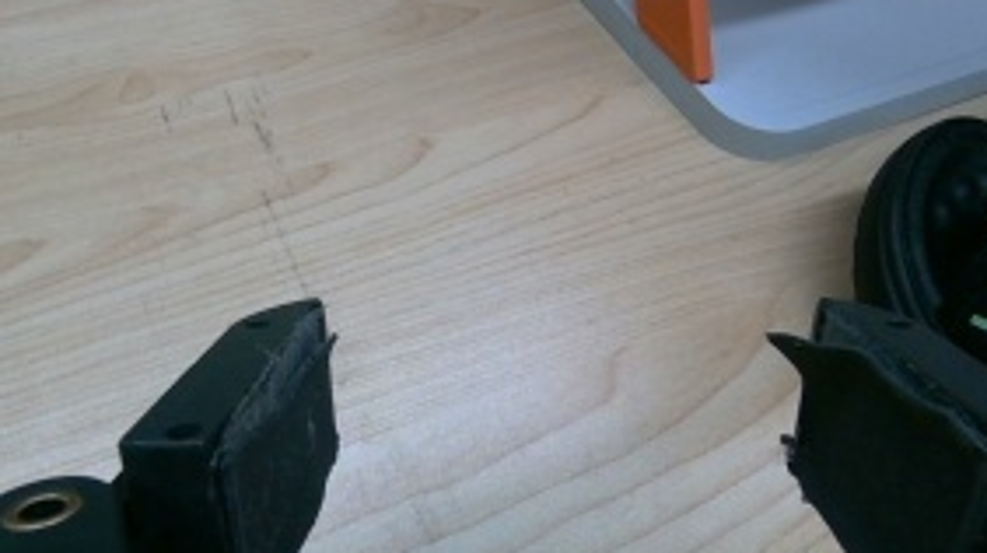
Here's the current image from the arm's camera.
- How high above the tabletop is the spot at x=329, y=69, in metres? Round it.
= 0.00
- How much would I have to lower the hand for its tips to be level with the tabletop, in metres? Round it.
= 0.08
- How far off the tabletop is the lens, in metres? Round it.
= 0.17
